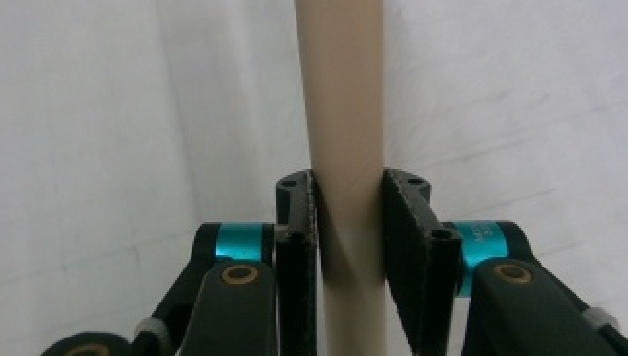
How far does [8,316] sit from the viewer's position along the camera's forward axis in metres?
0.132

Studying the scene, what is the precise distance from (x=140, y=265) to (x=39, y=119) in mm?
71

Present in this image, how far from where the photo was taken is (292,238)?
0.244ft

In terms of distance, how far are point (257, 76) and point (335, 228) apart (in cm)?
8.6

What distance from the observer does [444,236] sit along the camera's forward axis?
0.075m

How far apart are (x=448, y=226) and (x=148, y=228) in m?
0.100

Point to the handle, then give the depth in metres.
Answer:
[345,104], 0.085 metres

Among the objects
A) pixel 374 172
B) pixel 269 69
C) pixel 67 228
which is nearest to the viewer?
pixel 374 172

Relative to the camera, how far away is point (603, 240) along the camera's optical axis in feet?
0.460

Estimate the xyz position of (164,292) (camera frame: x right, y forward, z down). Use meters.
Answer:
(-0.048, 0.133, 0.037)

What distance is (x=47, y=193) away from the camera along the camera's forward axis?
145mm

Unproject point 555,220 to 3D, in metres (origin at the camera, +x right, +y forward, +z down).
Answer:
(0.081, 0.142, 0.014)

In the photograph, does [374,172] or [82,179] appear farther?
[82,179]

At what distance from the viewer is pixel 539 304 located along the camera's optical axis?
0.195 ft

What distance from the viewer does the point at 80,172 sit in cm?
14.7

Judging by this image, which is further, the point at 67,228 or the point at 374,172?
the point at 67,228

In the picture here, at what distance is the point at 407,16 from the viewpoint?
17.0cm

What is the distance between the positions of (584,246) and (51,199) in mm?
181
